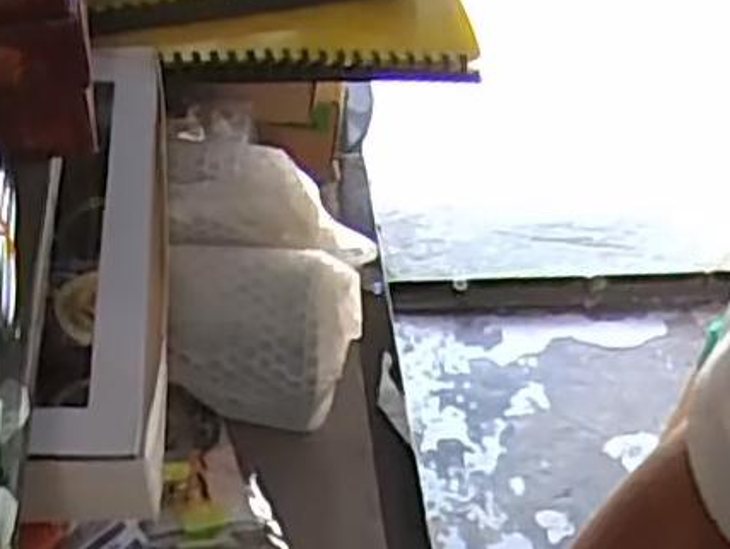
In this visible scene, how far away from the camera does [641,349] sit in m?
1.80

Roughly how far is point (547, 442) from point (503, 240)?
387 millimetres

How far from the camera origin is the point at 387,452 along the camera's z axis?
2.496 feet

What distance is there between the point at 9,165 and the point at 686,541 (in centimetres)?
31.6

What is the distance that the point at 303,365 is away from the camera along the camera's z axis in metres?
0.67

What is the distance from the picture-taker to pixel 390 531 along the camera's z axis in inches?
28.33

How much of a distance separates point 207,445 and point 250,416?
0.124 ft

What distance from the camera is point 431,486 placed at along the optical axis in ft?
5.24

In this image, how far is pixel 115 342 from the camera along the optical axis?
0.56 m

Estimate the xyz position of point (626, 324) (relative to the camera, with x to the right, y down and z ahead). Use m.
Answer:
(0.413, 0.079, 1.822)

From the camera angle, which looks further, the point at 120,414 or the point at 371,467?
the point at 371,467

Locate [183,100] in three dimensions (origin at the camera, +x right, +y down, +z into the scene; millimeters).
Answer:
(-124, -119, 740)

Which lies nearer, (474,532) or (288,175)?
(288,175)

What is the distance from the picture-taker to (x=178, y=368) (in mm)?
690

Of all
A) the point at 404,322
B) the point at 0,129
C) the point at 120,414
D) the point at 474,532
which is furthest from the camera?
the point at 404,322

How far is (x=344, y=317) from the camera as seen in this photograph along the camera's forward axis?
69.2 cm

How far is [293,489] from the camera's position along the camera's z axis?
0.71 meters

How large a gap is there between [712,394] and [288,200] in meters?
0.37

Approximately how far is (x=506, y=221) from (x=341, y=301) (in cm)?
128.1

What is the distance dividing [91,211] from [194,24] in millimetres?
185

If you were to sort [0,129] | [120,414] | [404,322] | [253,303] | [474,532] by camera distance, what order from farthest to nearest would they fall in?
[404,322]
[474,532]
[253,303]
[120,414]
[0,129]

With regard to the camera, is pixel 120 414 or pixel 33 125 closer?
pixel 33 125

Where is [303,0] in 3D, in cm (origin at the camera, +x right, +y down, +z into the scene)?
(-4.4, -19.5, 77.9)
